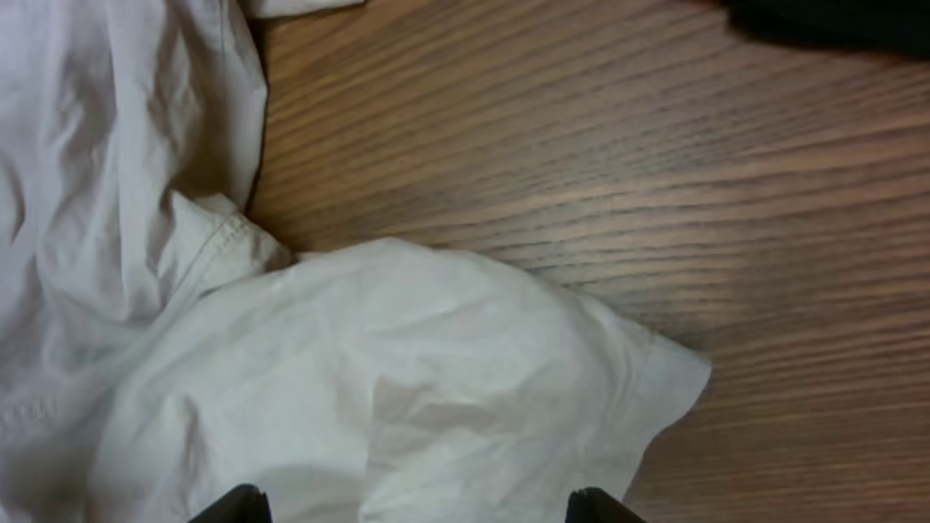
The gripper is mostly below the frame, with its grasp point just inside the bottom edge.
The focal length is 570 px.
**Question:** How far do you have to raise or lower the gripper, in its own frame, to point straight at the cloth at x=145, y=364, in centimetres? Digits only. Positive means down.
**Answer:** 8.6

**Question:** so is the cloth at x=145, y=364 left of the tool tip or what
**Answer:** yes

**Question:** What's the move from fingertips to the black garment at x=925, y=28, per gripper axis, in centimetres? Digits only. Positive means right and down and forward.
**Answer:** (19.6, -8.0, 17.2)

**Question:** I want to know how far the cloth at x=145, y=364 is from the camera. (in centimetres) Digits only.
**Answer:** 31.3

